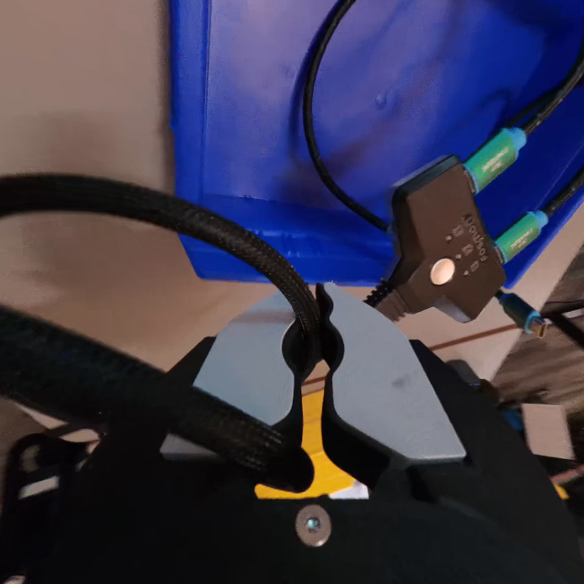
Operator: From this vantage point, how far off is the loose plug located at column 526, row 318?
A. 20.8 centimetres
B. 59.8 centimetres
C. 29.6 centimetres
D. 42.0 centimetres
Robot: A
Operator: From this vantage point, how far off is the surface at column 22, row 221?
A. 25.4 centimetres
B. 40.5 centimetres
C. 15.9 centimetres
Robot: A
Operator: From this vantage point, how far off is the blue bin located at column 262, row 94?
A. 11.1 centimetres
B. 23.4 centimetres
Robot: B
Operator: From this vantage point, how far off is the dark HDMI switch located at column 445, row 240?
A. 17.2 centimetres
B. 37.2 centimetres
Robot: A
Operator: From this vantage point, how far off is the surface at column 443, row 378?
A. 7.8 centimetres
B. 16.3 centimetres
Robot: A
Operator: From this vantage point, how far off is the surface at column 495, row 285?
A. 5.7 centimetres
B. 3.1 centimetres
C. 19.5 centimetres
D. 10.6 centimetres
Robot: C
